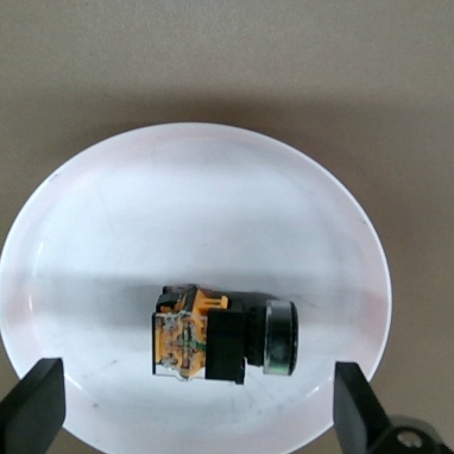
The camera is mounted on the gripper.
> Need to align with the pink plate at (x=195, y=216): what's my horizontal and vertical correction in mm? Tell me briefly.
7mm left and 47mm up, roughly.
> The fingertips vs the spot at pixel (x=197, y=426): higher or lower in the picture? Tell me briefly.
The fingertips are higher in the picture.
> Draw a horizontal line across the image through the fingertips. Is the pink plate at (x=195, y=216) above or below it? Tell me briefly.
The pink plate at (x=195, y=216) appears above the fingertips in the image.
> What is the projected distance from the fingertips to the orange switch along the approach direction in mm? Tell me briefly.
Estimated 42mm.
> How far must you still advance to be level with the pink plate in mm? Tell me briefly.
The pink plate is 62mm ahead.
